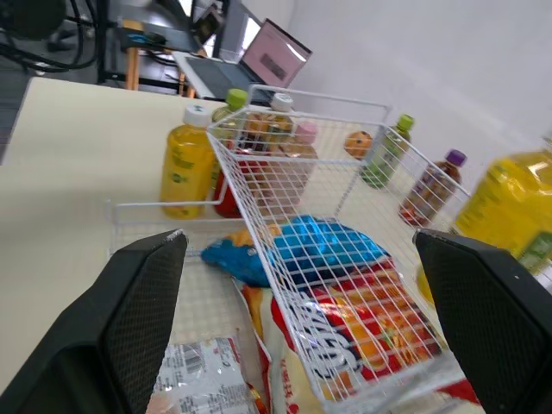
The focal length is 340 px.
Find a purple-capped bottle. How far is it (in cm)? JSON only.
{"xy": [420, 213], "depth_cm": 60.0}
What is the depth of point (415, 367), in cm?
15.1
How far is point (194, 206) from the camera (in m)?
0.448
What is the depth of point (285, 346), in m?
0.287
